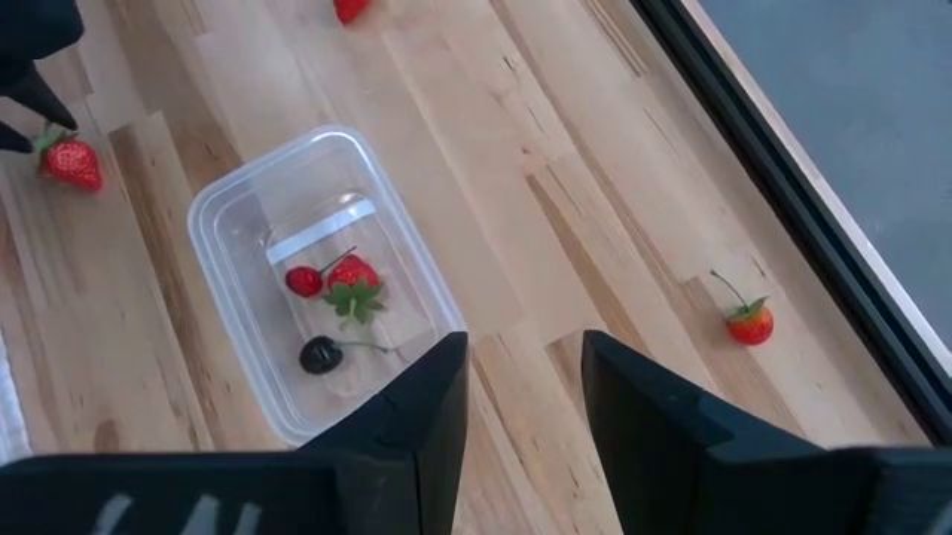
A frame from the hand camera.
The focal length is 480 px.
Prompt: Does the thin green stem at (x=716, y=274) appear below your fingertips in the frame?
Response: No.

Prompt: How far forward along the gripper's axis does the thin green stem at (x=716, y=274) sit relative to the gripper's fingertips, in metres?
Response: The thin green stem at (x=716, y=274): 0.209 m.

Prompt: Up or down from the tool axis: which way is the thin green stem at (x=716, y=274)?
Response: You'd move down.

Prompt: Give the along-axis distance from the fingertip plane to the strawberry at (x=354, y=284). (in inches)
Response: Around 7.3 in forward.

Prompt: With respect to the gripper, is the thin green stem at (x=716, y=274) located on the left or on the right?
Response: Hmm, right.

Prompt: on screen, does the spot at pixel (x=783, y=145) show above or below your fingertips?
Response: In the frame, the spot at pixel (x=783, y=145) is above the fingertips.

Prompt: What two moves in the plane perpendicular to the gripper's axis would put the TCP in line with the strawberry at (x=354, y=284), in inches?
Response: You'd move 3.7 in to the left and 2.4 in down.

